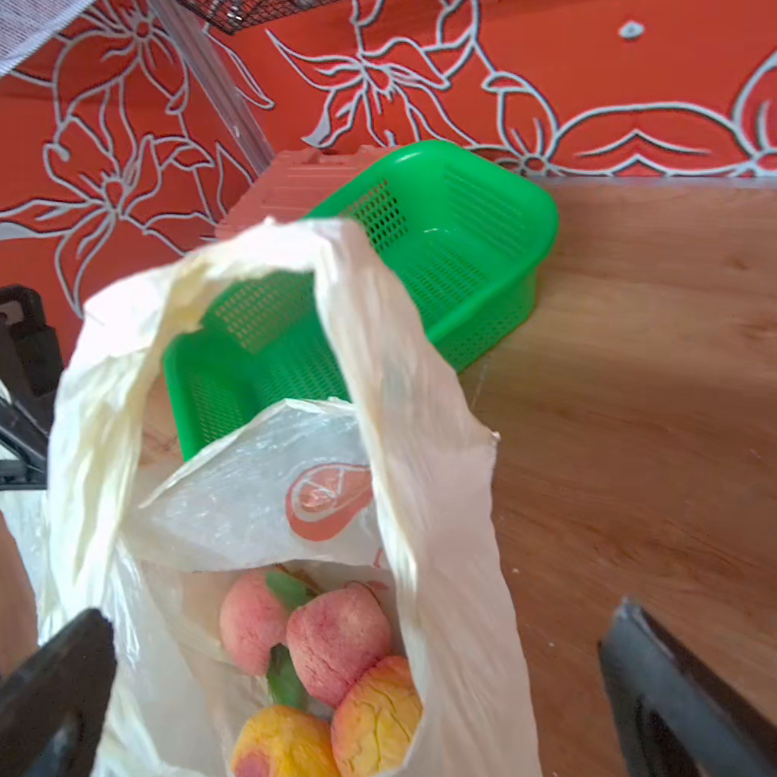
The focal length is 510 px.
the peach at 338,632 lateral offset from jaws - Left: 1.5 cm
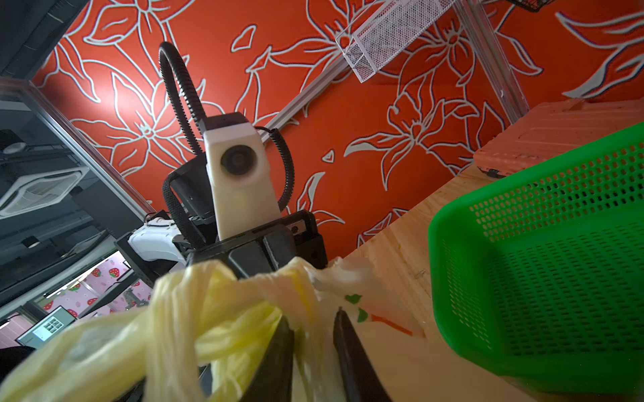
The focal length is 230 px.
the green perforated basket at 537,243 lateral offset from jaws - Right: 34.2 cm
